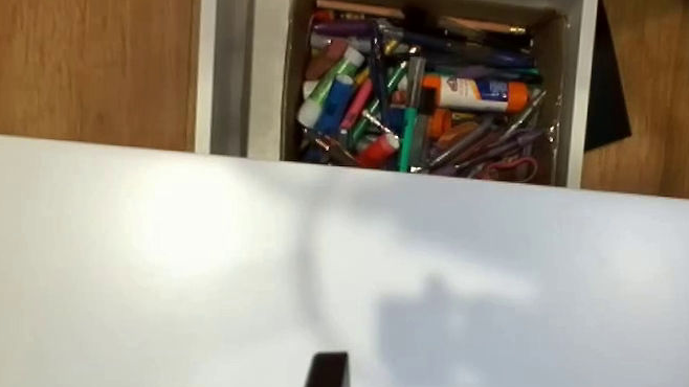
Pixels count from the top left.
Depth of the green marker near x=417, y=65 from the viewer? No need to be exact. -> around 0.68 m
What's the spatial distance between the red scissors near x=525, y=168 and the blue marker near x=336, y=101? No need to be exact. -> around 0.18 m
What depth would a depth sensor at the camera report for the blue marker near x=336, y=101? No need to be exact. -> around 0.68 m
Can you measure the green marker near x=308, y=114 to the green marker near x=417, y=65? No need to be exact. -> around 0.11 m
